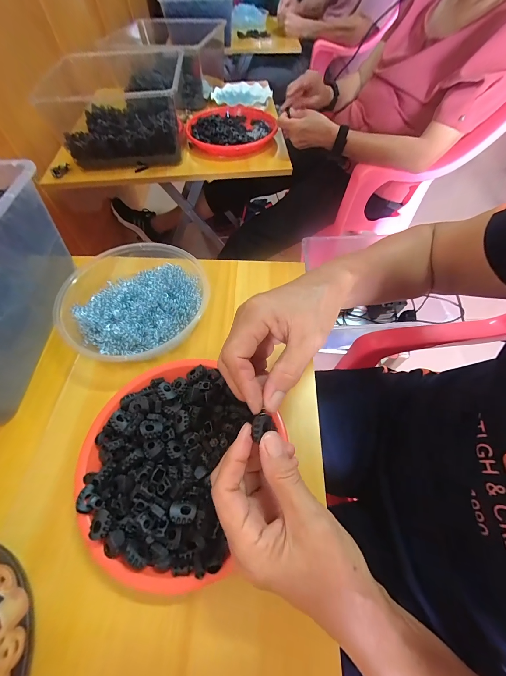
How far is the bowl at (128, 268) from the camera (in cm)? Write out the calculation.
Opposite edges: (54, 302), (207, 302)
True size ≈ 20.5 cm
Apparent size = 207 - 54 = 153 px
Focal length ≈ 270 px
Distance = focal length · true size / apparent size = 270 · 20.5 / 153 = 36.2 cm
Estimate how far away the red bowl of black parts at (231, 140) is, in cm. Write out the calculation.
Opposite edges: (185, 132), (278, 129)
True size ≈ 24.8 cm
Apparent size = √((278 - 185)² + (132 - 129)²) = 93 px
Distance = focal length · true size / apparent size = 270 · 24.8 / 93 = 72.0 cm
